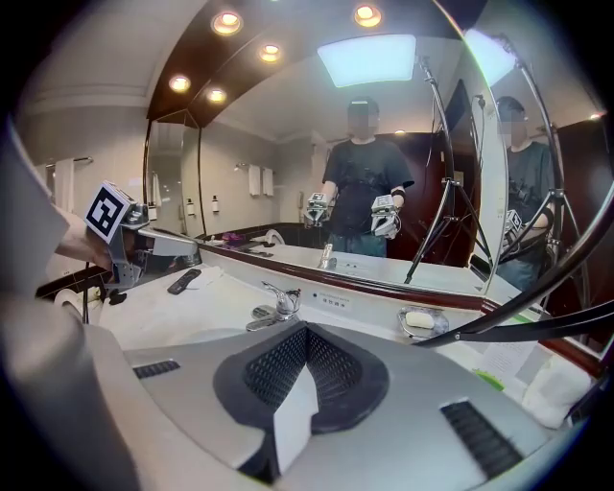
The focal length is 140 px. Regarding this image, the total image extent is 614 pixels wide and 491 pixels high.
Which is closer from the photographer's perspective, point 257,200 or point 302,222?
point 257,200

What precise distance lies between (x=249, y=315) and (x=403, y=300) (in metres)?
0.40

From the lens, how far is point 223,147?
125.0 cm

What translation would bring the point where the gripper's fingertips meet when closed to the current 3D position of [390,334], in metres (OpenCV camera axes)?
(0.209, 0.158, 0.189)

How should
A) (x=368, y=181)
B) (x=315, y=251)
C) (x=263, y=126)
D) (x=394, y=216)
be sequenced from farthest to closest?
(x=263, y=126) > (x=315, y=251) > (x=368, y=181) > (x=394, y=216)

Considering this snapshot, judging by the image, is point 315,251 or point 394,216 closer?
point 394,216

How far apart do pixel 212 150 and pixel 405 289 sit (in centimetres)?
186.3

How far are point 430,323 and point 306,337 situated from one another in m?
0.27

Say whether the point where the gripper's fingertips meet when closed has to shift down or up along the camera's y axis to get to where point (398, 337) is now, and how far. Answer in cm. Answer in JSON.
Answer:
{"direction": "down", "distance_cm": 16.1}

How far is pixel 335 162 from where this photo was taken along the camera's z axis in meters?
0.85

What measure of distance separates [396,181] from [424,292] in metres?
0.70

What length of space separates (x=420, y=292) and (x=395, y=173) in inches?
28.63

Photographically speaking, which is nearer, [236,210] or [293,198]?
[236,210]

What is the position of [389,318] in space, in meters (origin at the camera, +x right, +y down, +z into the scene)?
(0.195, 0.169, 0.299)

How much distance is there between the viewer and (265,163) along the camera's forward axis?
1.75 meters

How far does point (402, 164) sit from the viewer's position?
67.7 centimetres

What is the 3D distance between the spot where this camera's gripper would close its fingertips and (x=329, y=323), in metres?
0.29

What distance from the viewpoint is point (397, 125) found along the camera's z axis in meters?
1.17

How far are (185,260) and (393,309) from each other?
110.7 cm

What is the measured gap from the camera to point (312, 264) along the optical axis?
0.81 m

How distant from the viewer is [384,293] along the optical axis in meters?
0.29

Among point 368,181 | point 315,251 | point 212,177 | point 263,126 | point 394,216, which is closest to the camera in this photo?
point 394,216

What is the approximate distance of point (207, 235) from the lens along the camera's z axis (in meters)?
1.31

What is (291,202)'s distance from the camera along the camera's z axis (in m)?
2.02

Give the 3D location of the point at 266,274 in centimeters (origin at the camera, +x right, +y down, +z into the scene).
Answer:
(-14.4, 9.1, 48.1)

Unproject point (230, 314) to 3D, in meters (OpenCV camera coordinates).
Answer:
(-0.235, 0.200, 0.387)

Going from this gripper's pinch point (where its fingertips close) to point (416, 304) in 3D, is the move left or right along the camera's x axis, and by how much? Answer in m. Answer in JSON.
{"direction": "right", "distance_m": 0.242}
